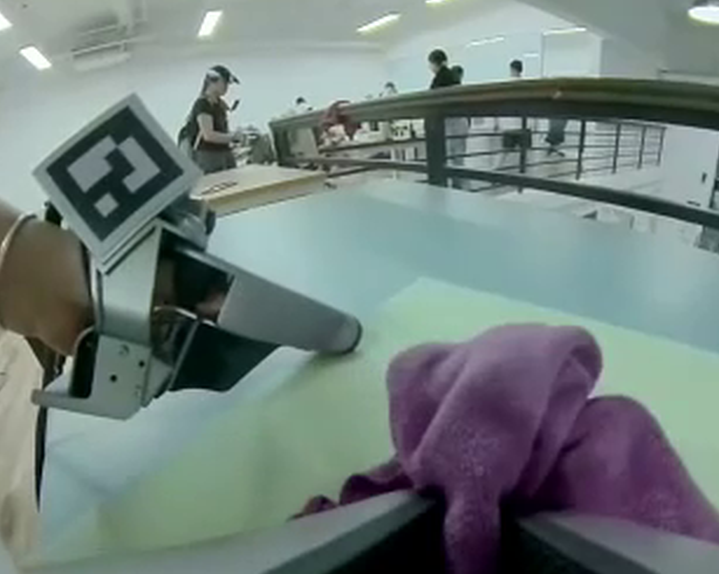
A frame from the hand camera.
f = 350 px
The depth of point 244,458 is 0.161m.
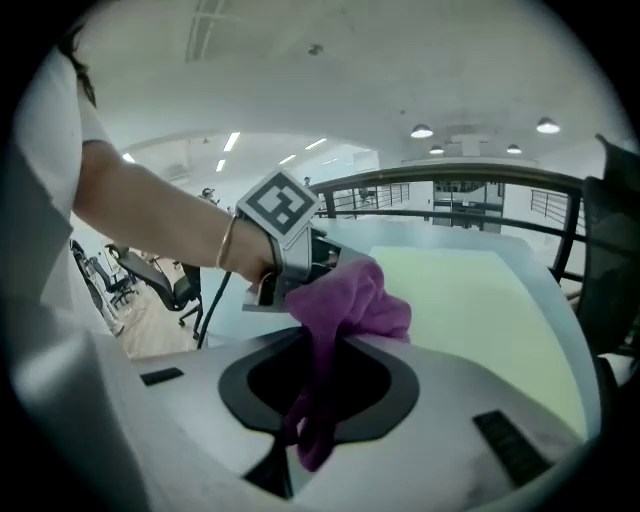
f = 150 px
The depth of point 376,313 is 0.103m.
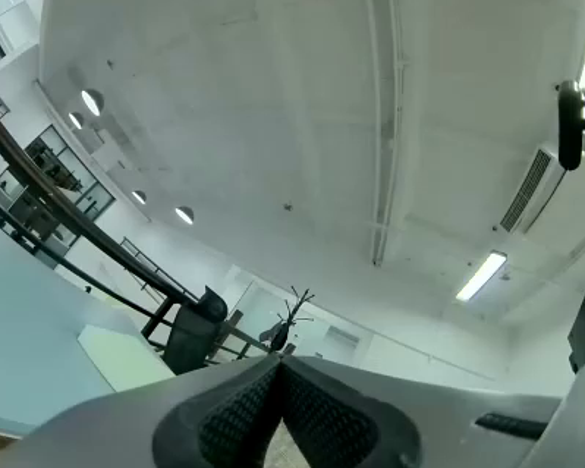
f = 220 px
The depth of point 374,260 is 4.084m.
